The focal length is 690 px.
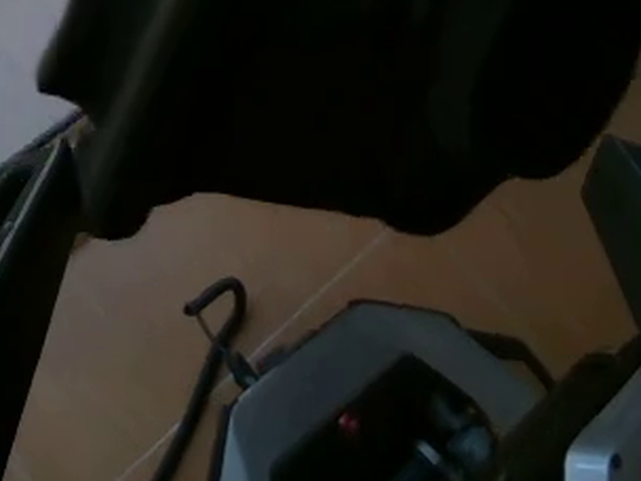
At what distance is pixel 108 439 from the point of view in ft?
3.889

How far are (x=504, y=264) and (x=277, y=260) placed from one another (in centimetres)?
47.6

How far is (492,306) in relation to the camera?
1415 millimetres

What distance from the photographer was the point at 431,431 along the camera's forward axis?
3.684ft

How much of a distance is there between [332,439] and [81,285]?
1.742 ft

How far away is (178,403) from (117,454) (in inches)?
5.11

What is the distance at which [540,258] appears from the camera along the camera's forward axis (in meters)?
1.468

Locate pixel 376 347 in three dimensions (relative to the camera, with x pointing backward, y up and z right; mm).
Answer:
(-1045, -157, 81)

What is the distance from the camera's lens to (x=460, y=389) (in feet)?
3.531

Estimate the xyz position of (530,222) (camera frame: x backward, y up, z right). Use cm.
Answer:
(-148.1, 4.0, 44.1)

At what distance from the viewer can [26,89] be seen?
127.0 cm

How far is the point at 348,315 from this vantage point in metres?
1.046

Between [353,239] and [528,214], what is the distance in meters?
0.393

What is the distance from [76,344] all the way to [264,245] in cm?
38.3

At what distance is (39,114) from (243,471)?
757mm

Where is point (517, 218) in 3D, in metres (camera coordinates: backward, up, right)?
(-1.474, 0.049, 0.412)

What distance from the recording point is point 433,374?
1.074 meters

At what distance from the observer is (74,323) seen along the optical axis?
1205mm
